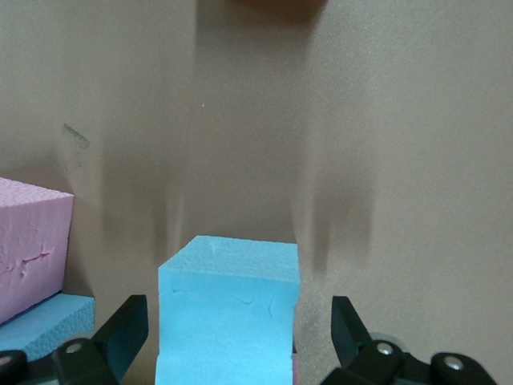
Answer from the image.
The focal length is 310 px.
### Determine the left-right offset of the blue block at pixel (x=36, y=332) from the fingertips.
Probably 10.2 cm to the left.

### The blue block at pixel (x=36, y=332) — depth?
15.5 cm from the camera.

